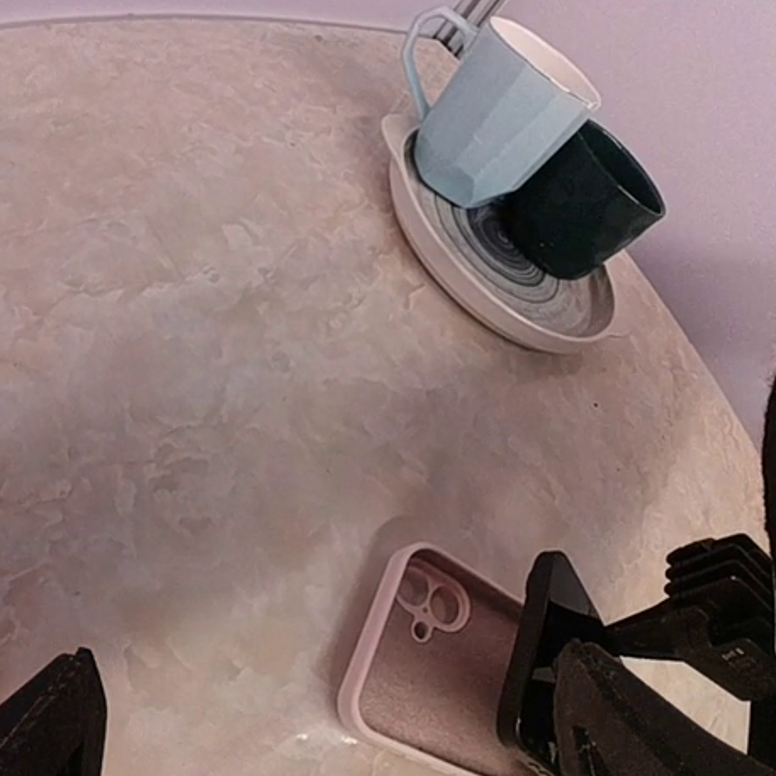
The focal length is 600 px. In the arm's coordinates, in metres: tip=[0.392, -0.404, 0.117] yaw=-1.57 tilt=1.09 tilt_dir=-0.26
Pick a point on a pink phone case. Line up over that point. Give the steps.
Pink phone case: at (421, 688)
Where the gripper would land: (181, 706)
Error right in the image ≈ 0.094 m
Error up in the image ≈ 0.009 m
Image right, in the arm's axes = (cos(yaw), sin(yaw)) = (cos(-1.57), sin(-1.57)) = (0.001, -1.000)
Image up, in the arm's axes = (-sin(yaw), cos(yaw)) = (1.000, 0.001)
Move = error right × image right + error up × image up = 0.094 × (0.001, -1.000) + 0.009 × (1.000, 0.001) = (0.009, -0.094) m
Goal = tip + move = (0.392, -0.404) + (0.009, -0.094) = (0.401, -0.498) m
Length of the move = √(0.009² + (-0.094)²) = 0.094 m
Lined up before the move (within 0.02 m)? 0.094 ≥ 0.02, so no
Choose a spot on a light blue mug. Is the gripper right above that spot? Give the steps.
Light blue mug: at (515, 101)
Where the gripper would land: (181, 706)
Error right in the image ≈ 0.121 m
Error up in the image ≈ 0.281 m
Image right, in the arm's axes = (cos(yaw), sin(yaw)) = (cos(-1.57), sin(-1.57)) = (0.001, -1.000)
Image up, in the arm's axes = (-sin(yaw), cos(yaw)) = (1.000, 0.001)
Move = error right × image right + error up × image up = 0.121 × (0.001, -1.000) + 0.281 × (1.000, 0.001) = (0.281, -0.121) m
Goal = tip + move = (0.392, -0.404) + (0.281, -0.121) = (0.673, -0.525) m
Length of the move = √(0.281² + (-0.121)²) = 0.306 m
Lined up (within 0.02 m)? 0.306 ≥ 0.02, so no
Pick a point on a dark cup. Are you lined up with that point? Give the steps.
Dark cup: at (591, 199)
Where the gripper would land: (181, 706)
Error right in the image ≈ 0.198 m
Error up in the image ≈ 0.266 m
Image right, in the arm's axes = (cos(yaw), sin(yaw)) = (cos(-1.57), sin(-1.57)) = (0.001, -1.000)
Image up, in the arm's axes = (-sin(yaw), cos(yaw)) = (1.000, 0.001)
Move = error right × image right + error up × image up = 0.198 × (0.001, -1.000) + 0.266 × (1.000, 0.001) = (0.266, -0.198) m
Goal = tip + move = (0.392, -0.404) + (0.266, -0.198) = (0.658, -0.602) m
Length of the move = √(0.266² + (-0.198)²) = 0.332 m
Lined up (within 0.02 m)? 0.332 ≥ 0.02, so no
